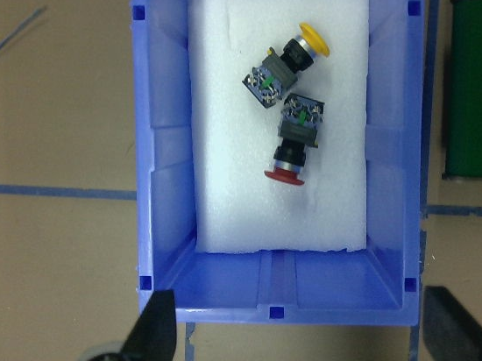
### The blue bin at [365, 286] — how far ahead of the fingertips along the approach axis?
15.6 cm

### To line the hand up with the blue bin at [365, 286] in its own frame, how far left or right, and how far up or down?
right: 6.7 cm, down: 6.7 cm

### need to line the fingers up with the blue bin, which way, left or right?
right

